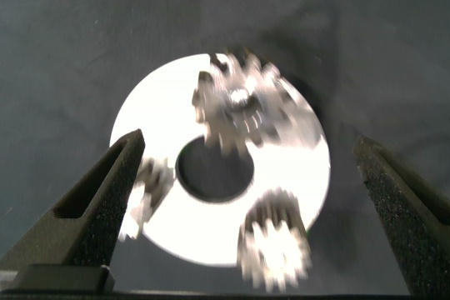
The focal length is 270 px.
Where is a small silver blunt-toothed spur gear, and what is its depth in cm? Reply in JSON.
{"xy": [273, 248], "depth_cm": 15.3}
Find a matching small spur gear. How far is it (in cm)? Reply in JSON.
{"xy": [155, 177], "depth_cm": 16.5}
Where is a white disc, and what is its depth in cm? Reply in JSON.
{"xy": [192, 227], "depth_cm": 18.5}
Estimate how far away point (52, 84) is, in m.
0.170
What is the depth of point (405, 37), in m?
0.141
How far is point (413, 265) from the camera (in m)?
0.085
